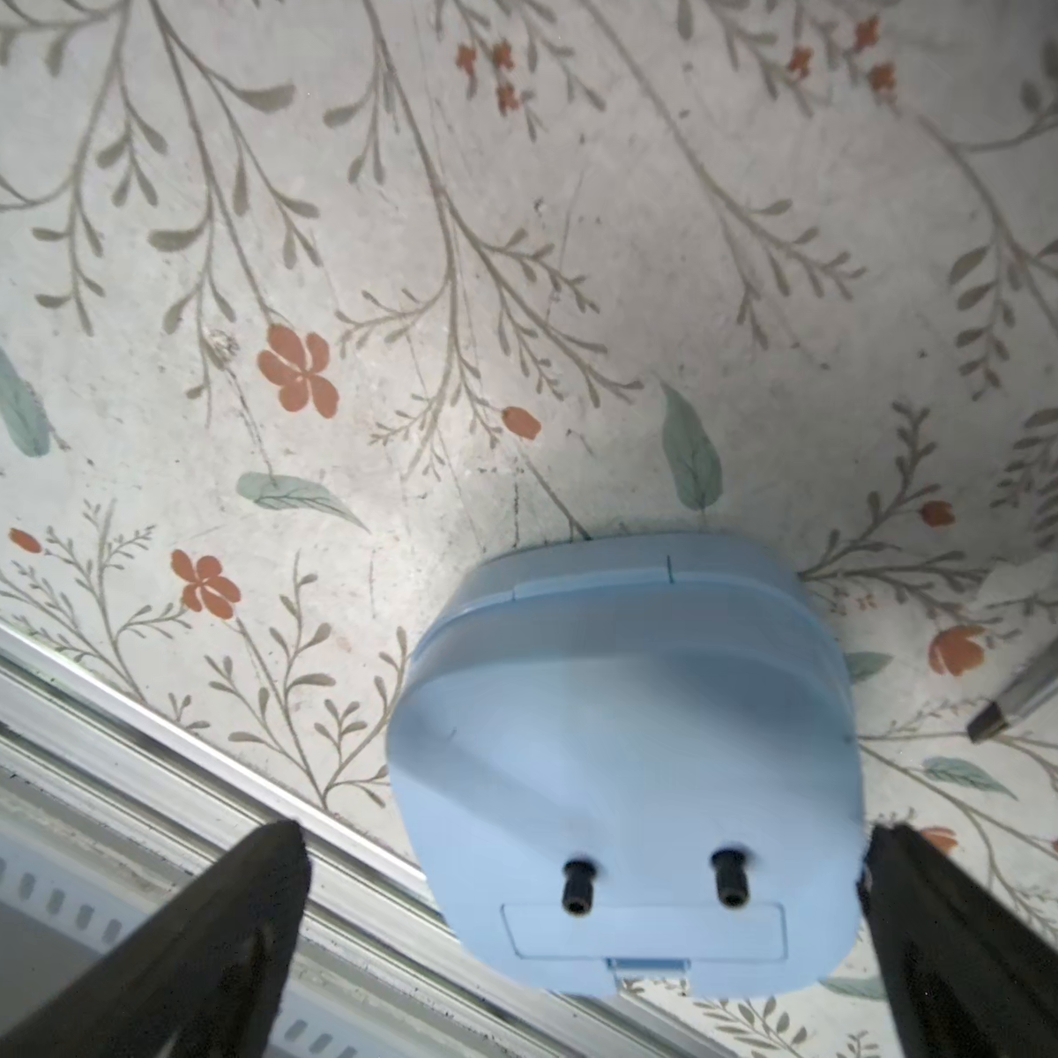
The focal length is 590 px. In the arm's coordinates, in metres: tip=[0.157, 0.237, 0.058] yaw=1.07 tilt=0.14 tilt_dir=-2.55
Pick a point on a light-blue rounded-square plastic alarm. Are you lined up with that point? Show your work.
Light-blue rounded-square plastic alarm: pixel (624, 758)
Where the gripper would land: (604, 775)
Offset right in the image ≈ 0.003 m
Offset up in the image ≈ 0.004 m
Image right, in the arm's axes = (cos(yaw), sin(yaw)) = (cos(1.07), sin(1.07)) = (0.480, 0.877)
Image up, in the arm's axes = (-sin(yaw), cos(yaw)) = (-0.877, 0.480)
Move = offset right × image right + offset up × image up = 0.003 × (0.480, 0.877) + 0.004 × (-0.877, 0.480) = (-0.002, 0.005) m
New position = tip + move = (0.157, 0.237) + (-0.002, 0.005) = (0.155, 0.242) m
Distance to move = √((-0.002)² + 0.005²) = 0.005 m
Lined up (within 0.02 m)? 0.005 < 0.02, so yes
